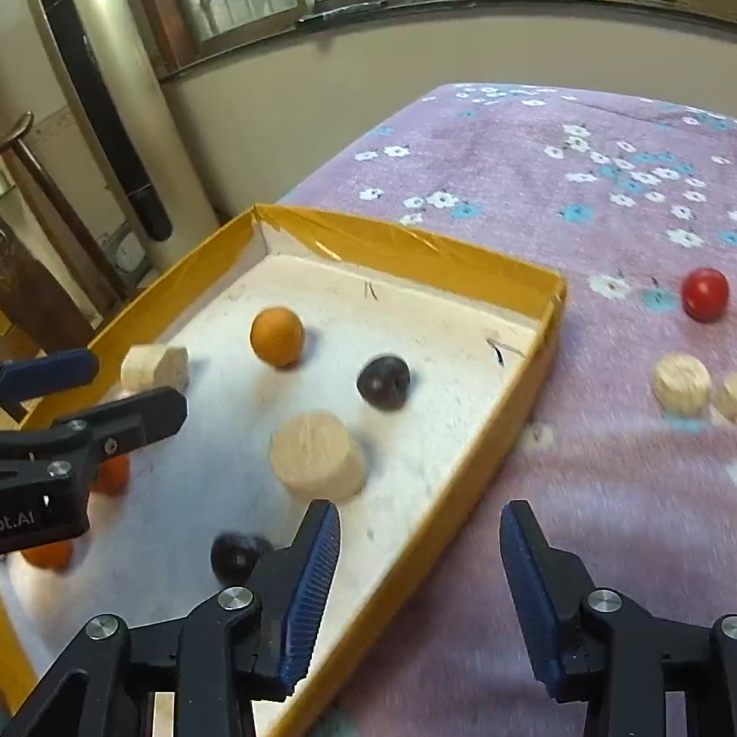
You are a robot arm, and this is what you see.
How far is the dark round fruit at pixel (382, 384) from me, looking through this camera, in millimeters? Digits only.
213
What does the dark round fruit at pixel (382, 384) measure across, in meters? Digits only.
0.025
